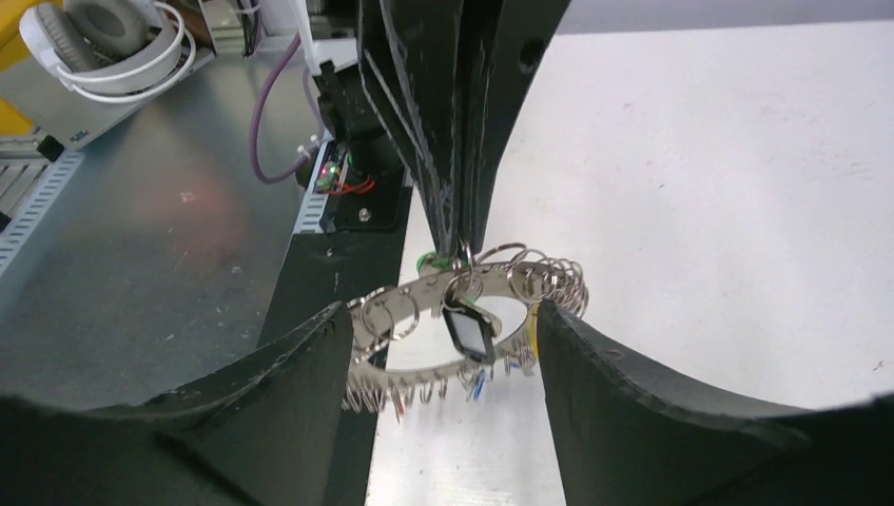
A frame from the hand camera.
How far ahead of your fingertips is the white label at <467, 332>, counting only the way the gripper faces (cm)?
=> ~0.8 cm.
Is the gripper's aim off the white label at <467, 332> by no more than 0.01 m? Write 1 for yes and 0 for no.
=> 0
